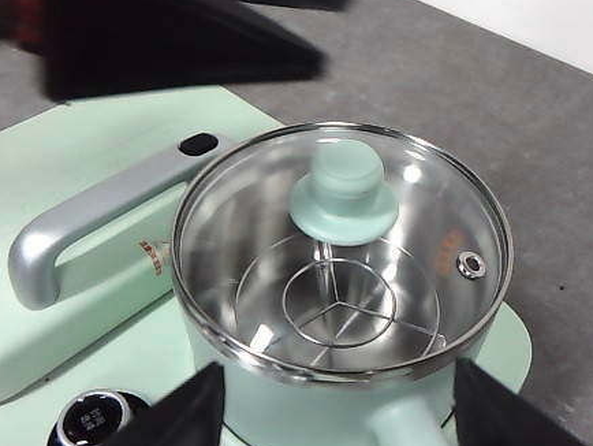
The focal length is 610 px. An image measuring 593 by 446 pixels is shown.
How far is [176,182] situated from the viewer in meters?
0.347

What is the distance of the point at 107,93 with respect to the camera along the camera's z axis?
19.8 cm

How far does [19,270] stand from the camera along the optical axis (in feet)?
1.021

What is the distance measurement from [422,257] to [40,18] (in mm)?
221

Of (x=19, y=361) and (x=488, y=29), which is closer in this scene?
(x=19, y=361)

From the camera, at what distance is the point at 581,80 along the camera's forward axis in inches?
24.99

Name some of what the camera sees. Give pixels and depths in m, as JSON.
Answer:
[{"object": "steel rack", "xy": [340, 303], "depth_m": 0.322}, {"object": "steamer", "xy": [340, 264], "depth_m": 0.328}]

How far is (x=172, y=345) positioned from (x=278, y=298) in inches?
2.61

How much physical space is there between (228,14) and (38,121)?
1.007 ft

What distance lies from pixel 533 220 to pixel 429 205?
0.674 feet

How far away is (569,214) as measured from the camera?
0.496 metres

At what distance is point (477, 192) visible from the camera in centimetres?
30.5

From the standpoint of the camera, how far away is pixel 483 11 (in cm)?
70.7

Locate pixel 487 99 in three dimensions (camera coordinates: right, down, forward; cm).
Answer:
(19.1, -12.4, 61.0)

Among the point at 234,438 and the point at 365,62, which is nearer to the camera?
the point at 234,438

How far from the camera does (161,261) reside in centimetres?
35.4

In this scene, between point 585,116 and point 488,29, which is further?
point 488,29

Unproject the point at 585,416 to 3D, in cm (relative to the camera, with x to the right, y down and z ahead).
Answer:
(17.9, 12.0, 37.1)
